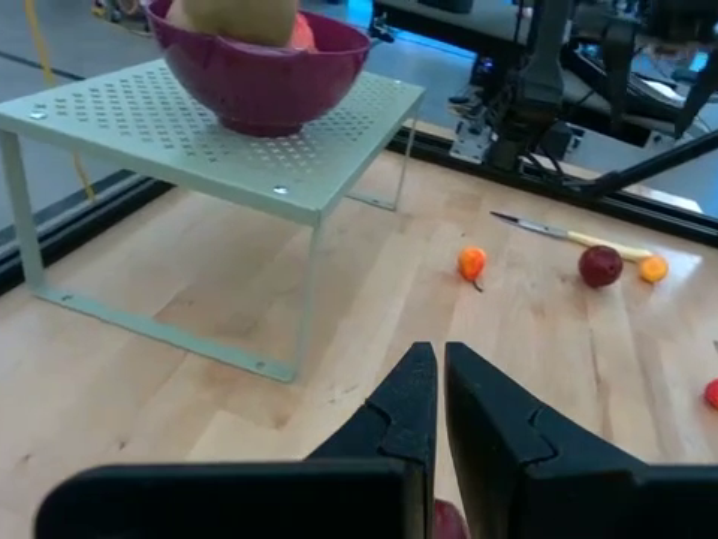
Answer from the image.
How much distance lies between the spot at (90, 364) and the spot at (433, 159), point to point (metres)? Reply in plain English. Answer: Close to 0.563 m.
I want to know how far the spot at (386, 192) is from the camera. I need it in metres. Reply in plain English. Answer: 0.654 m or so.
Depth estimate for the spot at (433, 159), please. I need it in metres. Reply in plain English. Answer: The depth is 0.762 m.
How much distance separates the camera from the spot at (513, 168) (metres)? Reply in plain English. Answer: Somewhere near 0.746 m.
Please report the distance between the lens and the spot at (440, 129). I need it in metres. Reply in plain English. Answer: The spot at (440, 129) sits about 0.854 m away.
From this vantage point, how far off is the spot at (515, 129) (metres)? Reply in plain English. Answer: The camera is 0.720 m from the spot at (515, 129).
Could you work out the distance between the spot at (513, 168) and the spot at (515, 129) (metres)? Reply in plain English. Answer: roughly 0.060 m
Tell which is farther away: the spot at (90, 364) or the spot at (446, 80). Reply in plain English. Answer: It would be the spot at (446, 80).
